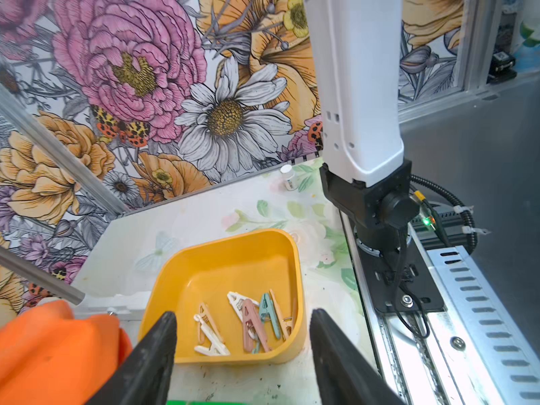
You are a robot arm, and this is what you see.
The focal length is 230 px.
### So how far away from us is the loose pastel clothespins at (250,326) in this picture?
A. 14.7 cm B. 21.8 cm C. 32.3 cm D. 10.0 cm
C.

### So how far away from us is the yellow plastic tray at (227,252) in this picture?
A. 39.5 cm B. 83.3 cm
A.

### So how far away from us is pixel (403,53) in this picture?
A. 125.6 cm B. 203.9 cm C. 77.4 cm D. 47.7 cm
D.

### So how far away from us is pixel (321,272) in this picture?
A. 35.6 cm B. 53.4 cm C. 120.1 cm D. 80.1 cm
A.

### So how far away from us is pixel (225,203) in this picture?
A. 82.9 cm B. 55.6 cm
B.

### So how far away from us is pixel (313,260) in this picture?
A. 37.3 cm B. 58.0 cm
A.

